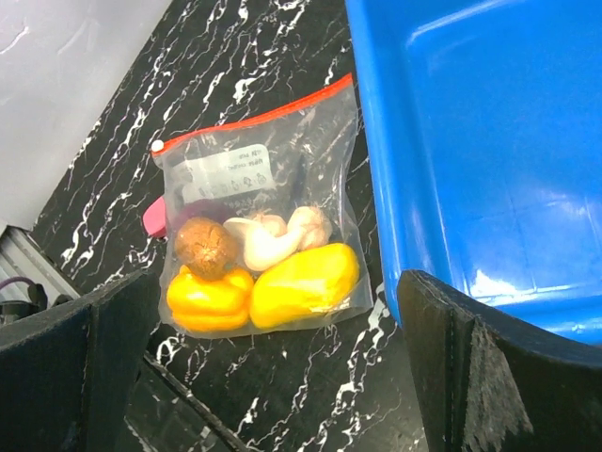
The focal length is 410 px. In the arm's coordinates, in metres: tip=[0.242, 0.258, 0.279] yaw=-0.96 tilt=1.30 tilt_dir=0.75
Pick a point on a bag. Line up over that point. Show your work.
Bag: pixel (267, 273)
Spot straight below the gripper: (415, 345)
Error right in the image ≈ -0.119 m
Error up in the image ≈ 0.069 m
Image right, in the arm's axes = (cos(yaw), sin(yaw)) = (cos(-0.96), sin(-0.96)) = (0.574, -0.819)
Image up, in the arm's axes = (-sin(yaw), cos(yaw)) = (0.819, 0.574)
Move = error right × image right + error up × image up = -0.119 × (0.574, -0.819) + 0.069 × (0.819, 0.574) = (-0.012, 0.137) m
Goal = tip + move = (0.242, 0.258) + (-0.012, 0.137) = (0.230, 0.395) m
Length of the move = √((-0.012)² + 0.137²) = 0.138 m
Lined up to begin with (within 0.02 m)? 0.138 ≥ 0.02, so no
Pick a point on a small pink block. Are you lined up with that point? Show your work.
Small pink block: pixel (153, 217)
Spot straight below the gripper: (415, 345)
Error right in the image ≈ -0.305 m
Error up in the image ≈ 0.176 m
Image right, in the arm's axes = (cos(yaw), sin(yaw)) = (cos(-0.96), sin(-0.96)) = (0.574, -0.819)
Image up, in the arm's axes = (-sin(yaw), cos(yaw)) = (0.819, 0.574)
Move = error right × image right + error up × image up = -0.305 × (0.574, -0.819) + 0.176 × (0.819, 0.574) = (-0.031, 0.351) m
Goal = tip + move = (0.242, 0.258) + (-0.031, 0.351) = (0.211, 0.609) m
Length of the move = √((-0.031)² + 0.351²) = 0.352 m
Lined up (within 0.02 m)? 0.352 ≥ 0.02, so no
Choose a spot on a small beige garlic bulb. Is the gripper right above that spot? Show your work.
Small beige garlic bulb: pixel (308, 218)
Spot straight below the gripper: (415, 345)
Error right in the image ≈ -0.088 m
Error up in the image ≈ 0.130 m
Image right, in the arm's axes = (cos(yaw), sin(yaw)) = (cos(-0.96), sin(-0.96)) = (0.574, -0.819)
Image up, in the arm's axes = (-sin(yaw), cos(yaw)) = (0.819, 0.574)
Move = error right × image right + error up × image up = -0.088 × (0.574, -0.819) + 0.130 × (0.819, 0.574) = (0.056, 0.147) m
Goal = tip + move = (0.242, 0.258) + (0.056, 0.147) = (0.298, 0.405) m
Length of the move = √(0.056² + 0.147²) = 0.157 m
Lined up (within 0.02 m)? 0.157 ≥ 0.02, so no
